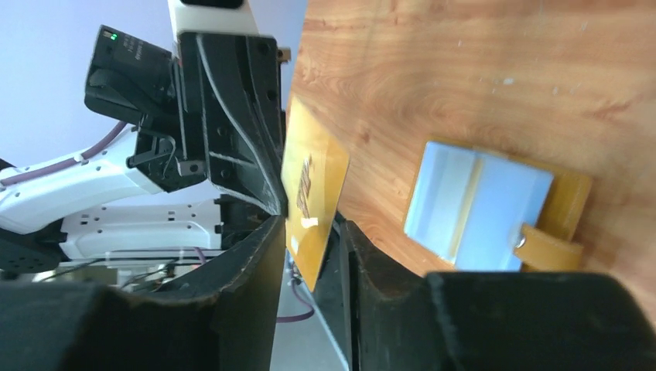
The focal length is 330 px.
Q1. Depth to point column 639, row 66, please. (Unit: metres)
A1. 0.183

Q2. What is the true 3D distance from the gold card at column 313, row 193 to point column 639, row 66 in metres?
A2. 0.195

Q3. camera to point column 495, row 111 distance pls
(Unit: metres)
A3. 0.261

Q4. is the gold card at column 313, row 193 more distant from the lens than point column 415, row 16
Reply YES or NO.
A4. NO

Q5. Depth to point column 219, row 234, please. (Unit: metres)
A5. 0.470

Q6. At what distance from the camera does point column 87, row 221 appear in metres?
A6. 0.426

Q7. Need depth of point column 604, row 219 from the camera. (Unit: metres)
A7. 0.191

